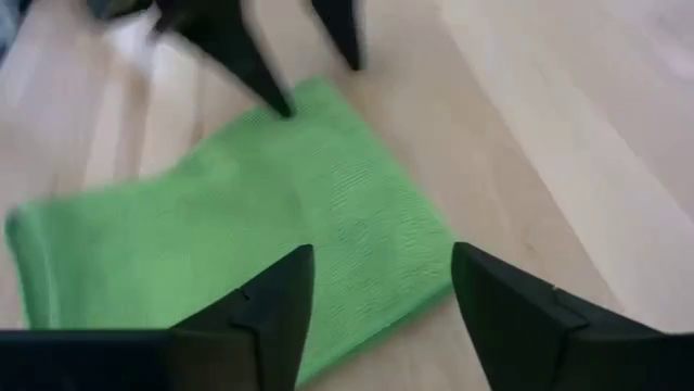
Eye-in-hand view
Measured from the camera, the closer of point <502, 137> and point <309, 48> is point <502, 137>.
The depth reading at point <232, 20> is 173 mm.
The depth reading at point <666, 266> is 150 mm.
